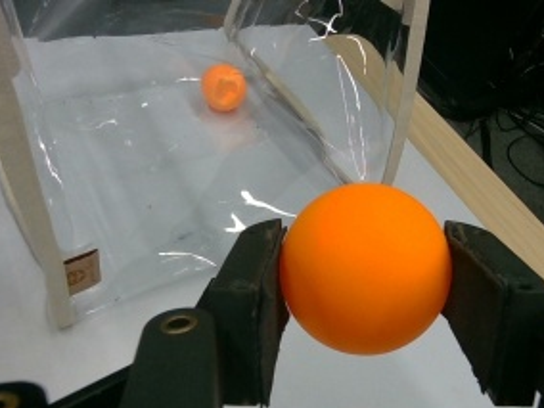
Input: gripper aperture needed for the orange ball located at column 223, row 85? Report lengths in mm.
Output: 39 millimeters.
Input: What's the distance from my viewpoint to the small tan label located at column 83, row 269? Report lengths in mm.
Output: 218 millimeters.
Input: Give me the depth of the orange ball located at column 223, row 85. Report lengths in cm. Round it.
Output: 37 centimeters.
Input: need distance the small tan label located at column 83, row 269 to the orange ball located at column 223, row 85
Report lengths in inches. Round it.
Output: 8 inches.
